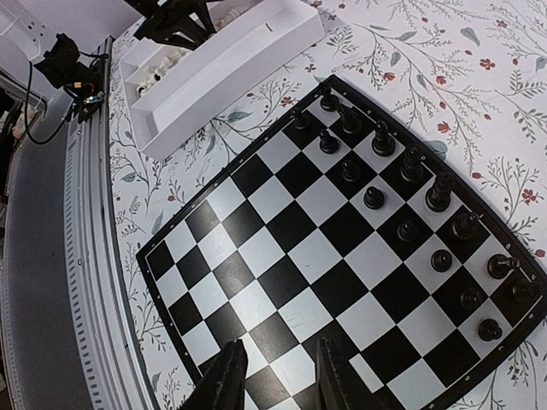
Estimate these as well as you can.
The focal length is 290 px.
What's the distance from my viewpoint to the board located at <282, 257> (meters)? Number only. 0.227
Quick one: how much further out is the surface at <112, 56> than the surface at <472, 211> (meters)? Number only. 0.368
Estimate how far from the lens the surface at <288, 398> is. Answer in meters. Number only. 0.189
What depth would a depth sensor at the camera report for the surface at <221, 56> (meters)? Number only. 0.364
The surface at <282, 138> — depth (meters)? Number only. 0.262
